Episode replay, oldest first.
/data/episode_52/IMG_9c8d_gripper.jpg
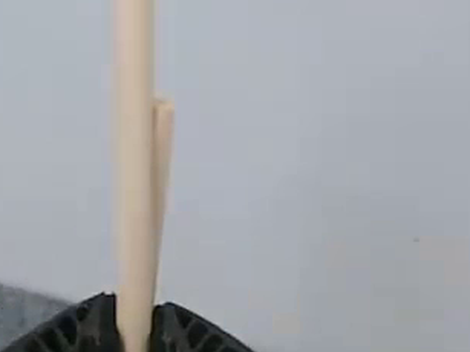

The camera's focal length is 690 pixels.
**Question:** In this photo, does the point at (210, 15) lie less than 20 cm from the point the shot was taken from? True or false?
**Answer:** False.

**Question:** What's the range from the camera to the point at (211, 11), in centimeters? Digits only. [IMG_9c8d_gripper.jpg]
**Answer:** 33.0

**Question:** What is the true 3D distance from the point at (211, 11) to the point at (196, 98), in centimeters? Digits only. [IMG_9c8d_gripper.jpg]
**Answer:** 5.3

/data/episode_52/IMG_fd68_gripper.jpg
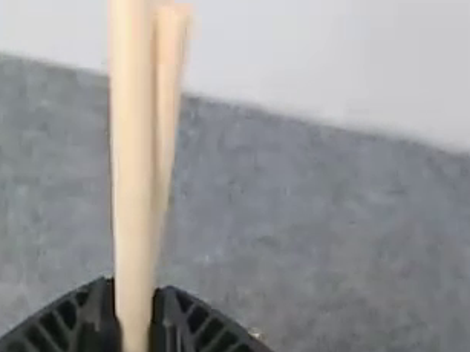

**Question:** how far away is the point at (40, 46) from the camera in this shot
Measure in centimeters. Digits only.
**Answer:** 45.1

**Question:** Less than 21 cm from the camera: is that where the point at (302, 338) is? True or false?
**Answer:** False.

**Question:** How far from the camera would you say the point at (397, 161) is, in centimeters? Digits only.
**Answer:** 46.1

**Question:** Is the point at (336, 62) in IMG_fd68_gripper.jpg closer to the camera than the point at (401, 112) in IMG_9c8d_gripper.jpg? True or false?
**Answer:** False.

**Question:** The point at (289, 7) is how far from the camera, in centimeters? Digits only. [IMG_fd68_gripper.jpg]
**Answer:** 39.3

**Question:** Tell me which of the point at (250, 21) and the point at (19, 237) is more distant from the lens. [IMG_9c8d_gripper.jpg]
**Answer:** point at (19, 237)

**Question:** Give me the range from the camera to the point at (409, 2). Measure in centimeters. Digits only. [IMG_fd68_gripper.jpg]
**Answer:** 38.0

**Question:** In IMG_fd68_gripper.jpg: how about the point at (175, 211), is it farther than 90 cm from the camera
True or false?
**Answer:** False.

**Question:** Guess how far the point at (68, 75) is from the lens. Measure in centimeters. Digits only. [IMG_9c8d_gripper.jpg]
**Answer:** 37.1

